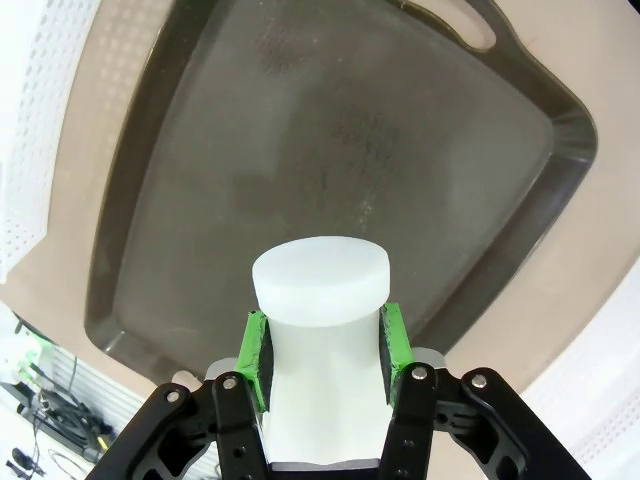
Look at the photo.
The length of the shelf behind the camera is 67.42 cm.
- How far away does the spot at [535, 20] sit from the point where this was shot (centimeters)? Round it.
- 18cm.
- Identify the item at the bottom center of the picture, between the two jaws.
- It is a white cylindrical container with what looks like a rounded lid.
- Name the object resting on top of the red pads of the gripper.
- The gripper's pads are green, not red, and they are holding a white cylindrical object rather than having it rest on top.
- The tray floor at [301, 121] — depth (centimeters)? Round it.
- 22cm.
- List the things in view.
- Tray, white cylindrical container, gripper, white perforated items, cables, tan surface
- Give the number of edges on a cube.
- 12 edges
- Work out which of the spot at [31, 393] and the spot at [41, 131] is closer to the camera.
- The spot at [41, 131].
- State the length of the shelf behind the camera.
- The shelf behind the camera is 67.42 cm long.
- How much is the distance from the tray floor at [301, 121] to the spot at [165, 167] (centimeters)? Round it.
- 10cm.
